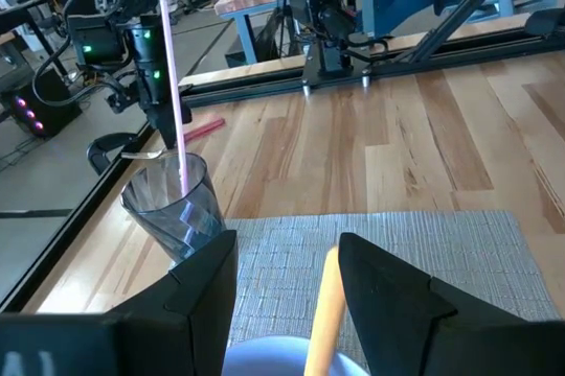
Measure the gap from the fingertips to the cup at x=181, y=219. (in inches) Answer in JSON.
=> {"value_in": 9.4}
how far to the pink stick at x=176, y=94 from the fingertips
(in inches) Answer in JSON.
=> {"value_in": 11.9}
